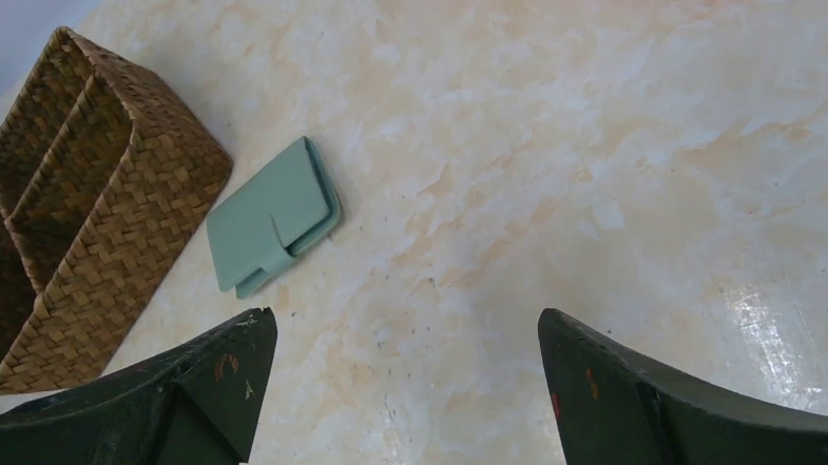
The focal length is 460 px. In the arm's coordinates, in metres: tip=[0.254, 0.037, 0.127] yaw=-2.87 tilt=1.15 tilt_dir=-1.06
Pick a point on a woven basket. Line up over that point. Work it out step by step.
Woven basket: at (71, 213)
Where the gripper would land: (508, 332)
Error right in the picture ≈ -0.377 m
Error up in the picture ≈ 0.111 m
Picture right, in the arm's axes = (cos(yaw), sin(yaw)) = (cos(-2.87), sin(-2.87)) = (-0.963, -0.268)
Picture up, in the arm's axes = (-sin(yaw), cos(yaw)) = (0.268, -0.963)
Move = error right × picture right + error up × picture up = -0.377 × (-0.963, -0.268) + 0.111 × (0.268, -0.963) = (0.393, -0.006) m
New position = tip + move = (0.254, 0.037) + (0.393, -0.006) = (0.647, 0.031) m
Length of the move = √(0.393² + (-0.006)²) = 0.393 m
Lined up before moving (within 0.02 m)? 0.393 ≥ 0.02, so no
